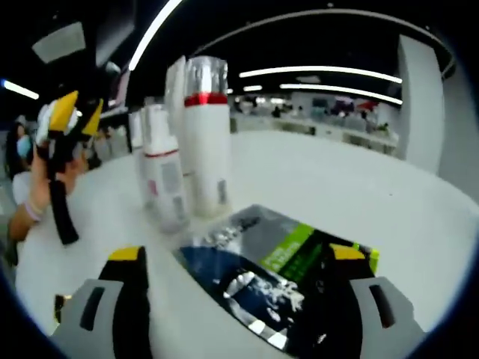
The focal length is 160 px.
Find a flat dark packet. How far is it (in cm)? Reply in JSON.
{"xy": [277, 284], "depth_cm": 9.5}
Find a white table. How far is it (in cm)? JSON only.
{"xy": [337, 187], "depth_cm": 23.6}
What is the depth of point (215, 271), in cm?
10.9
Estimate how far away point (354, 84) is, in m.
2.79
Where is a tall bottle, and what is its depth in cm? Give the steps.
Location: (206, 142)
Endpoints: (182, 136), (230, 136)
Apparent span = 230 - 182 = 48 px
True span ≈ 4.8 cm
Distance from the camera = focal length * true span / apparent span = 160 * 4.8 / 48 = 16.0 cm
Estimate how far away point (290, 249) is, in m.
0.13
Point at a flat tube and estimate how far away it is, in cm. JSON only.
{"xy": [176, 82], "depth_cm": 15.9}
